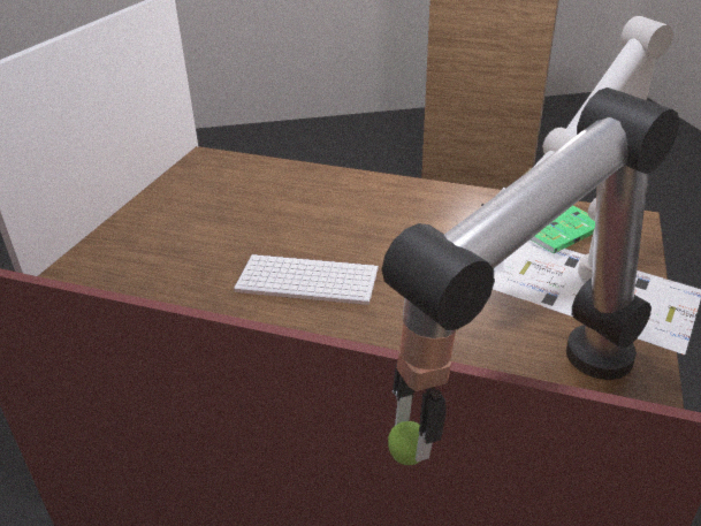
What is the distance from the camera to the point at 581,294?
1195 mm

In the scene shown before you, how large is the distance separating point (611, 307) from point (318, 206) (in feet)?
2.81

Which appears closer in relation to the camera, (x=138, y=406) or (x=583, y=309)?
(x=583, y=309)

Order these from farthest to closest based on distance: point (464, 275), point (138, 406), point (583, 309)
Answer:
point (138, 406)
point (583, 309)
point (464, 275)

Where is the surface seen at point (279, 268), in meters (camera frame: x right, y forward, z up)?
(-0.162, 1.503, -0.013)

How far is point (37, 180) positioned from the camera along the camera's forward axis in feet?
4.83

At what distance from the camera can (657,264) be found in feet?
4.97

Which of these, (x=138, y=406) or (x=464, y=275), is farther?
(x=138, y=406)

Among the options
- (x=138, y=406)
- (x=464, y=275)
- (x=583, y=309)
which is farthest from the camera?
(x=138, y=406)

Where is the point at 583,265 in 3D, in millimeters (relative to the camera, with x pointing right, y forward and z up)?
(528, 1461, -6)

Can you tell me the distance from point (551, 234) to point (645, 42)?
568 millimetres

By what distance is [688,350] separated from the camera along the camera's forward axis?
257.7 centimetres

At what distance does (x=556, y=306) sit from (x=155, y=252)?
940 mm

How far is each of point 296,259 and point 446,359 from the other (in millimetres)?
736

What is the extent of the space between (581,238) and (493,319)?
1.320ft

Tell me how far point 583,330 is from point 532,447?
0.32m

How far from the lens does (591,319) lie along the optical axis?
3.880 feet

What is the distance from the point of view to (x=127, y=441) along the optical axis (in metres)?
1.45

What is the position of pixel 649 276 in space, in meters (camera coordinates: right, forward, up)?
(0.690, 1.475, -0.032)

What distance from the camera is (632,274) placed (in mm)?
1090

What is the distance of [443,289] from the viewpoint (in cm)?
75.3

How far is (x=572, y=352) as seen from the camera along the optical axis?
48.80 inches
